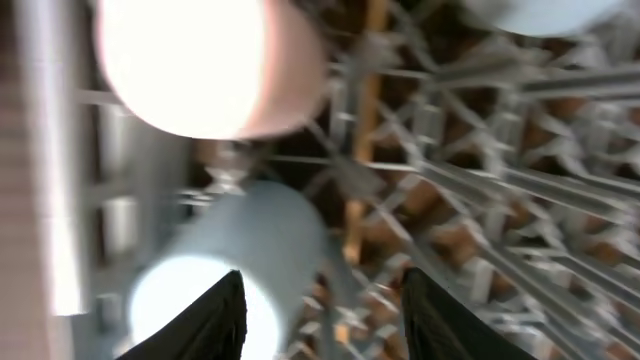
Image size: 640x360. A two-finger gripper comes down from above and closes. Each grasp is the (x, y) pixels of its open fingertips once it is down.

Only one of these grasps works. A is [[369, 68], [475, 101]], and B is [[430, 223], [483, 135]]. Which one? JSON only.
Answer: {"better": "B", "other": "misses"}

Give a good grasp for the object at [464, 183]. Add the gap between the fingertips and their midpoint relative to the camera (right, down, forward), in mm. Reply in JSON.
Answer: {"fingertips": [[428, 209], [467, 142]], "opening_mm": 36, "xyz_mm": [62, -1, 153]}

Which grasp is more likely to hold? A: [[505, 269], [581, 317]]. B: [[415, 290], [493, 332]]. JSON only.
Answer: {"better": "A", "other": "misses"}

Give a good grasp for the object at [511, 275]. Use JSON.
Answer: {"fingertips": [[538, 260], [547, 325]]}

